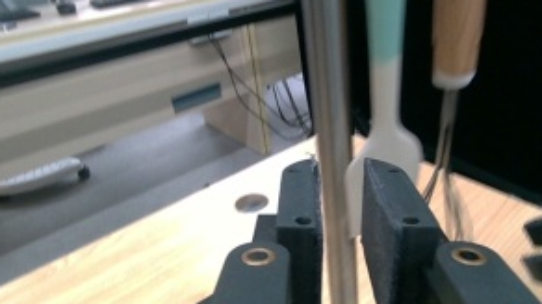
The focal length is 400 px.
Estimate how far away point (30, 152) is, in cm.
128.2
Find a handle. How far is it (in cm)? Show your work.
Position in the image: (459, 58)
Endpoints: (435, 17), (483, 20)
Size in the image = sqrt((483 - 435)^2 + (20 - 17)^2) = 48 px
Real size ≈ 1.8 cm
Distance from the camera = focal length * real size / size in the image = 400 * 1.8 / 48 = 15.0 cm
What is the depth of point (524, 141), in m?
1.195
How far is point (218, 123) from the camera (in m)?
2.089
